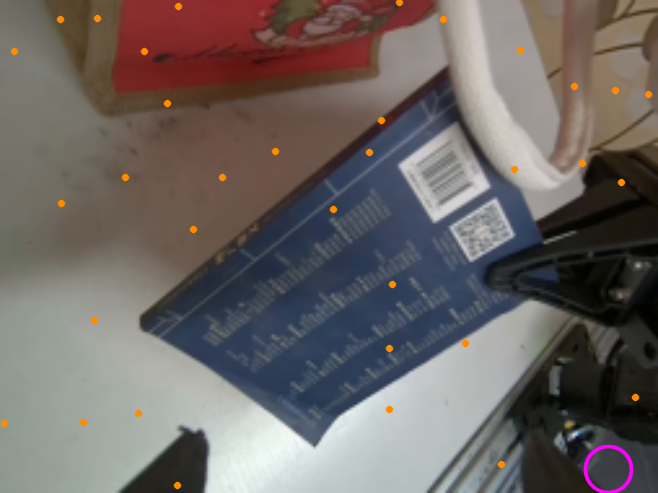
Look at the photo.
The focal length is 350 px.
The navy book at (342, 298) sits 10 centimetres from the gripper's fingertips.
